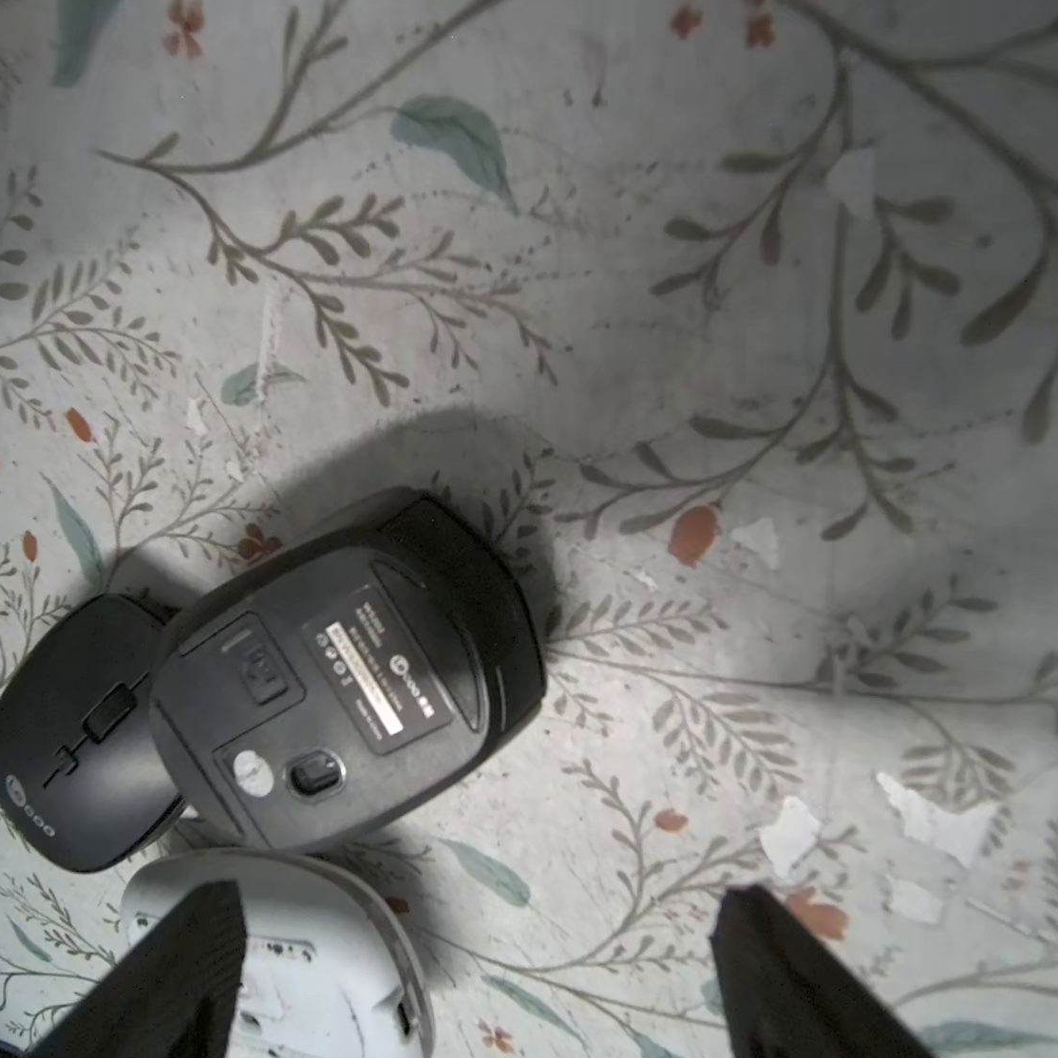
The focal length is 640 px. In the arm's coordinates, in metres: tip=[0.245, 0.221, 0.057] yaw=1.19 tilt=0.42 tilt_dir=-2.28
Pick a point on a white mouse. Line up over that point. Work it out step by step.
White mouse: pixel (332, 1007)
Where the gripper would land: (583, 724)
Gap right in the picture ≈ -0.053 m
Gap up in the picture ≈ -0.074 m
Picture right, in the arm's axes = (cos(yaw), sin(yaw)) = (cos(1.19), sin(1.19)) = (0.372, 0.928)
Picture up, in the arm's axes = (-sin(yaw), cos(yaw)) = (-0.928, 0.372)
Move = gap right × picture right + gap up × picture up = -0.053 × (0.372, 0.928) + (-0.074) × (-0.928, 0.372) = (0.049, -0.077) m
Goal = tip + move = (0.245, 0.221) + (0.049, -0.077) = (0.294, 0.144) m
Distance to move = √(0.049² + (-0.077)²) = 0.091 m
Lined up already (within 0.02 m)? 0.091 ≥ 0.02, so no
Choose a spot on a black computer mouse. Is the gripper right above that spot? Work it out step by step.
Black computer mouse: pixel (79, 777)
Where the gripper would land: (583, 724)
Gap right in the picture ≈ -0.131 m
Gap up in the picture ≈ -0.031 m
Picture right, in the arm's axes = (cos(yaw), sin(yaw)) = (cos(1.19), sin(1.19)) = (0.372, 0.928)
Picture up, in the arm's axes = (-sin(yaw), cos(yaw)) = (-0.928, 0.372)
Move = gap right × picture right + gap up × picture up = -0.131 × (0.372, 0.928) + (-0.031) × (-0.928, 0.372) = (-0.020, -0.133) m
Goal = tip + move = (0.245, 0.221) + (-0.020, -0.133) = (0.225, 0.088) m
Distance to move = √((-0.020)² + (-0.133)²) = 0.134 m
Lined up (within 0.02 m)? 0.134 ≥ 0.02, so no
